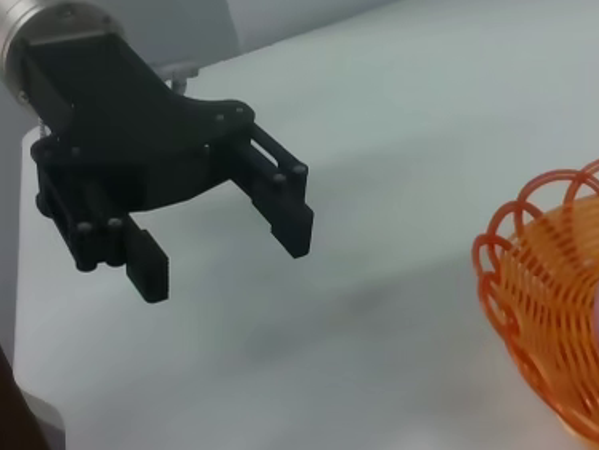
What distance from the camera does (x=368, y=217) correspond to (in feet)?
1.659

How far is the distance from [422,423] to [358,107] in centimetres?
32.8

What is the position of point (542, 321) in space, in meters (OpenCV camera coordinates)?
(0.091, 0.036, 0.361)

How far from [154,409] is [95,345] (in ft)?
0.239

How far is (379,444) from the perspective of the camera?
35.2 cm

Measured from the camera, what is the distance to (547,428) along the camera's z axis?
13.15 inches

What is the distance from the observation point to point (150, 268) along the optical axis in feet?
1.094

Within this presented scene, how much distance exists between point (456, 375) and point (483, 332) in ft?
0.089

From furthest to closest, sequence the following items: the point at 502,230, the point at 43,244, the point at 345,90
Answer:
the point at 345,90, the point at 43,244, the point at 502,230

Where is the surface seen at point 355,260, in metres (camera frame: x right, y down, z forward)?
(0.027, 0.018, 0.470)

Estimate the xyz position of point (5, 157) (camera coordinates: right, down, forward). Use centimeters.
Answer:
(-29.9, -6.9, 100.4)

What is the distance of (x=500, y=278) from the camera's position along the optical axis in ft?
1.172

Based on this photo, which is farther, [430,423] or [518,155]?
[518,155]

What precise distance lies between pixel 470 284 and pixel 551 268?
4.8 centimetres

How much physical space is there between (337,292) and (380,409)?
0.090 meters

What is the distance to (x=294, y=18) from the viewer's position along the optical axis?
835 mm

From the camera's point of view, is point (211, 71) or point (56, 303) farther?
point (211, 71)

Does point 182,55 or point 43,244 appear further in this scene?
point 182,55

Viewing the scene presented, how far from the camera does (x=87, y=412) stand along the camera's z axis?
421 millimetres

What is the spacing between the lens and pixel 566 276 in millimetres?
383

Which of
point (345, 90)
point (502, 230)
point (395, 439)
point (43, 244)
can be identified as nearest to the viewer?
point (395, 439)

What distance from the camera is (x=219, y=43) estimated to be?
869 millimetres

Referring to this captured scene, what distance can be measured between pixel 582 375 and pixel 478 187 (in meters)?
0.183
